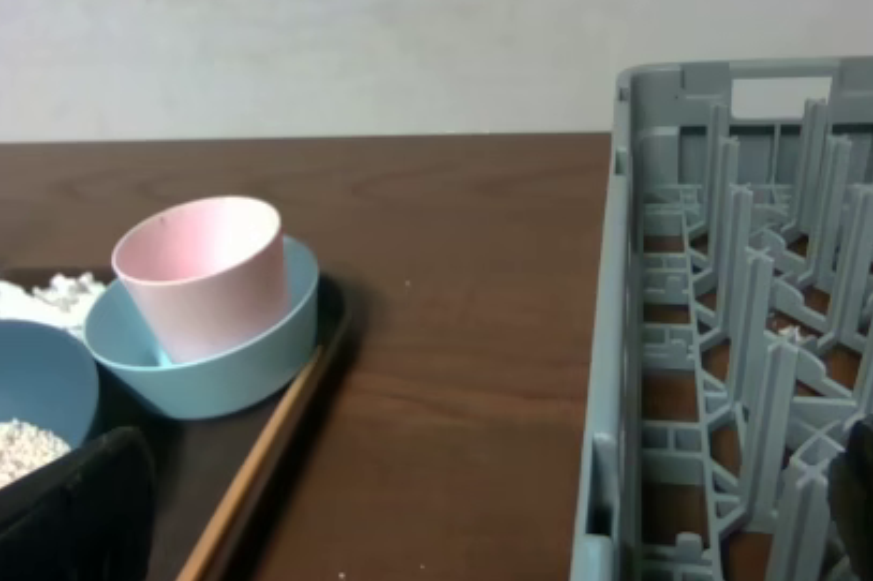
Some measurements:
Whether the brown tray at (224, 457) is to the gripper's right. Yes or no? No.
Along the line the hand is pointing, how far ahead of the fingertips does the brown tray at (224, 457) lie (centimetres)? 17.5 cm.
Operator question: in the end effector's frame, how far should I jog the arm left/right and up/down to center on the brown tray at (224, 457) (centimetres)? 12.0 cm left, 15.7 cm down.
